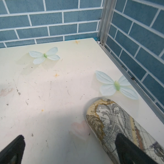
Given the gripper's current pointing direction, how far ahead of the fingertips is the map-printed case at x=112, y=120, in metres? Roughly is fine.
0.04

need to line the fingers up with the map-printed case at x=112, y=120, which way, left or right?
right

